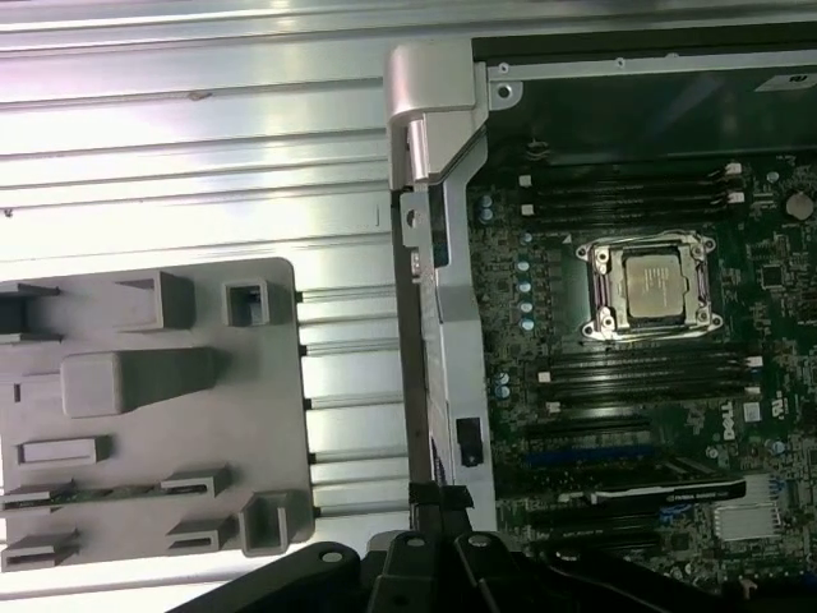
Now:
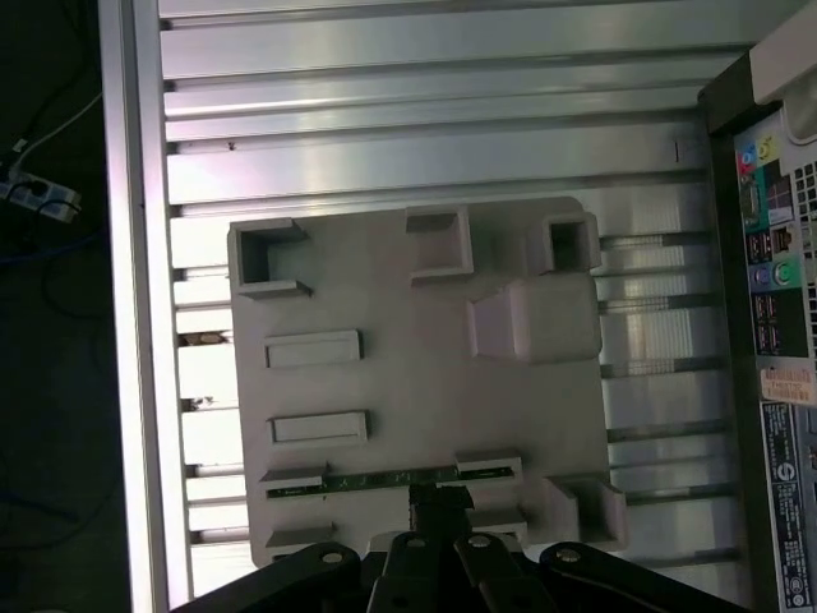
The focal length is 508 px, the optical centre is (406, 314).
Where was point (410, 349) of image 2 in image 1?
hidden
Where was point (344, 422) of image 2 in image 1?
[78, 446]
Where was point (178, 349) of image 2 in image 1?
out of view
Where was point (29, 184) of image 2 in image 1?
out of view
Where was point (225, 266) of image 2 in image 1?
out of view
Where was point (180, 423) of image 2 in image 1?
out of view
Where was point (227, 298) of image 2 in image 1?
out of view
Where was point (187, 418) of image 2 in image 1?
out of view
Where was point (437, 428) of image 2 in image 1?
[162, 450]
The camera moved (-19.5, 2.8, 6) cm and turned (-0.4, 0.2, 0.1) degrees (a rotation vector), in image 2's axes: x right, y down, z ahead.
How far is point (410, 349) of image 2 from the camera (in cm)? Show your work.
Same point in image 1: hidden, so can't triangulate
Depth: about 30.2 cm
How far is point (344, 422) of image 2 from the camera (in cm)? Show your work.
Same point in image 1: (78, 446)
Lens distortion: small
With the camera's turn undone = (78, 446) rotated by (0.4, -0.2, -0.1) degrees = (76, 443)
Shift in x = 76 - 344 = -268 px
Pixels from centre = 76 - 406 = -330 px
Depth = (focal length * move right - pixels from centre * move ahead) / shift = (508 * (-19.5) - (-330) * 6) / (-268) = (-9906 - (-1980)) / (-268) = -7926 / (-268) = 29.6 cm
